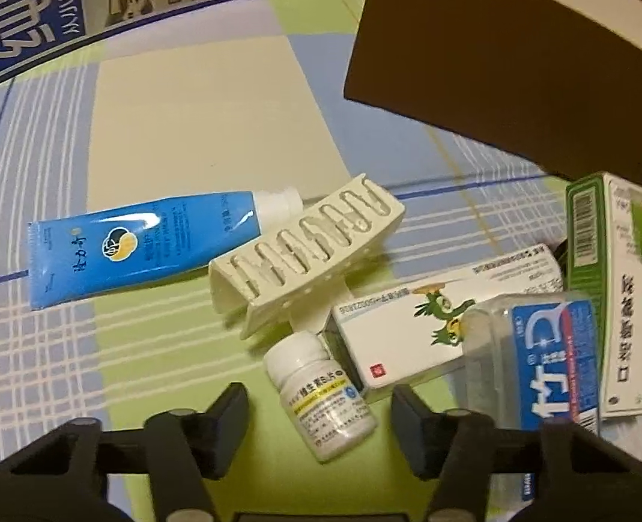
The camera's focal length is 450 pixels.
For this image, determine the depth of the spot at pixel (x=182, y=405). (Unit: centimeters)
around 17.5 centimeters

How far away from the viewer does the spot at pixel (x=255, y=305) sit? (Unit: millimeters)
around 153 millimeters

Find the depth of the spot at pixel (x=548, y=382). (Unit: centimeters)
around 15.0 centimeters

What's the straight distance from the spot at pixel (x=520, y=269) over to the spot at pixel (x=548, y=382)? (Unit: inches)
around 2.9 inches

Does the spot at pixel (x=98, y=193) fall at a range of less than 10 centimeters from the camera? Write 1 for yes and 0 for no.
0

